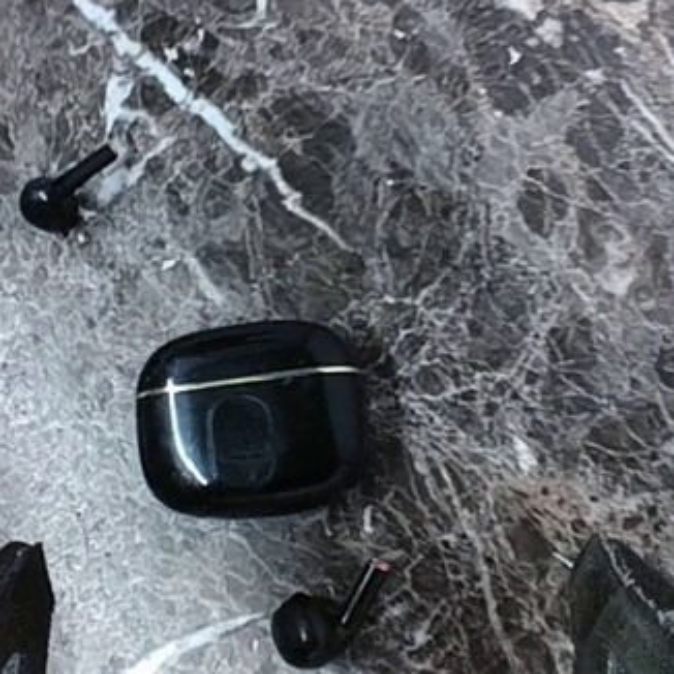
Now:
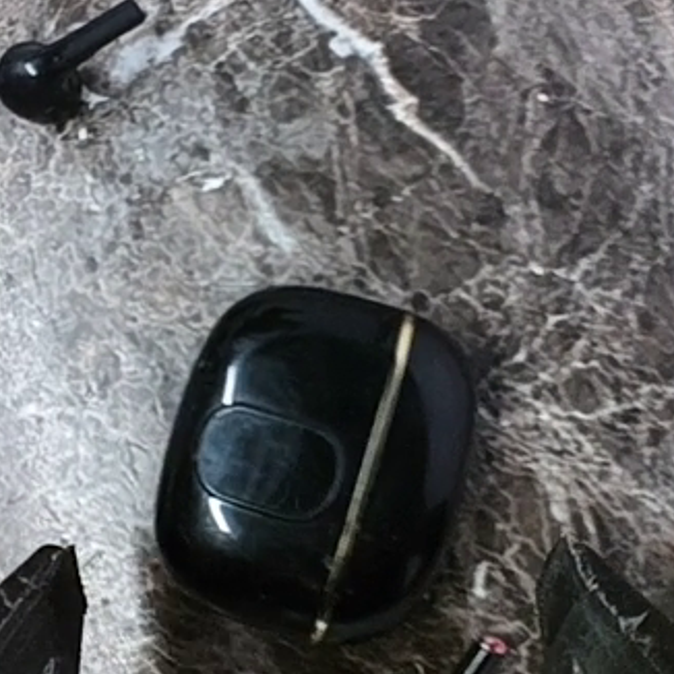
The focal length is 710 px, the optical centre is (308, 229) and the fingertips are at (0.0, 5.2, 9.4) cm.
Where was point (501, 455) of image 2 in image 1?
[374, 429]
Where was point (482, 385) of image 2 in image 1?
[356, 381]
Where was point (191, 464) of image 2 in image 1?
[160, 450]
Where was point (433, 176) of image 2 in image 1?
[313, 245]
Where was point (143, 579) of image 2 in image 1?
[133, 535]
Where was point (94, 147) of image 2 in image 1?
[89, 246]
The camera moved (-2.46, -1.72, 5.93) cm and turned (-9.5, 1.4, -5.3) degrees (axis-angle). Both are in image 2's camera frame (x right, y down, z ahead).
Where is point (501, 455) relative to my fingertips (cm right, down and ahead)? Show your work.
Same point in image 1: (374, 429)
Lens distortion: noticeable, but triangulation still works here
Corrected for the turn = (374, 429) rotated by (9.5, -1.4, 5.3) degrees = (342, 311)
Parallax in x = 342 - 501 = -159 px
Pixels from centre = 342 - 308 = 34 px
Depth = (focal length * move right - pixels from centre * move ahead) / parallax = (710 * (-2.46) - 34 * 5.93) / (-159) = (-1746.6 - 201.62) / (-159) = -1948.22 / (-159) = 12.3 cm
Right of the camera: about 3.5 cm
Down from the camera: about 4.2 cm
Offset = (right, down, depth) - fingertips = (3.5, 4.2, 12.3) - (0.0, 5.2, 9.4) = (3.5, -1.0, 2.9) cm
Would closing now pinch that exact spot? no
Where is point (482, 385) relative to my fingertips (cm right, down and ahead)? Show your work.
Same point in image 1: (356, 381)
Lens distortion: small
Corrected for the turn = (356, 381) rotated by (9.5, -1.4, 5.3) degrees = (329, 264)
Parallax in x = 329 - 482 = -153 px
Pixels from centre = 329 - 308 = 21 px
Depth = (focal length * move right - pixels from centre * move ahead) / parallax = (710 * (-2.46) - 21 * 5.93) / (-153) = (-1746.6 - 124.53) / (-153) = -1871.13 / (-153) = 12.2 cm
Right of the camera = (x - centre x) * depth / focal length = (482 - 308) * 12.2 / 710 = 3.0 cm
Down from the camera = (y - centre y) * depth / focal length = (385 - 229) * 12.2 / 710 = 2.7 cm
Offset = (right, down, depth) - fingertips = (3.0, 2.7, 12.2) - (0.0, 5.2, 9.4) = (3.0, -2.5, 2.8) cm
Would closing now pinch that exact spot? no
